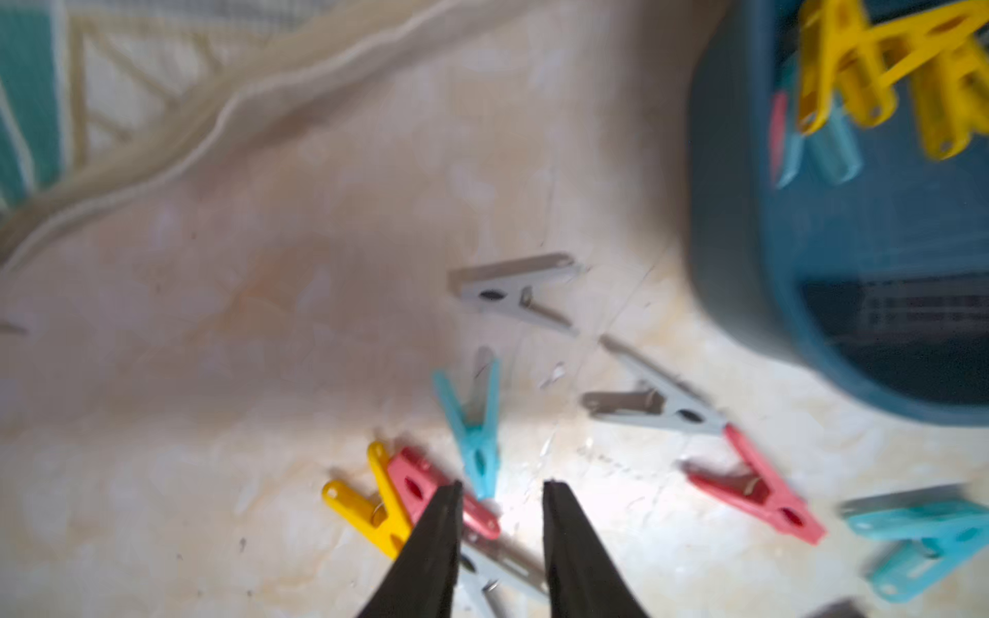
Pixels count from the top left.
Query: The gripper is over the teal clothespin at (908,571) and must go to the yellow clothespin at (382,522). Which way across the image should it move, right or left?
Result: Left
Query: If a plate must go to the right of both the teal clothespin at (908,571) and the grey clothespin at (664,406) in the image, which one must it go beside, the grey clothespin at (664,406) or the teal clothespin at (908,571)?
Result: The teal clothespin
Query: Working leftmost-first in the camera view, which should be grasped before the other, the grey clothespin at (664,406) or the yellow clothespin at (382,522)?
Result: The yellow clothespin
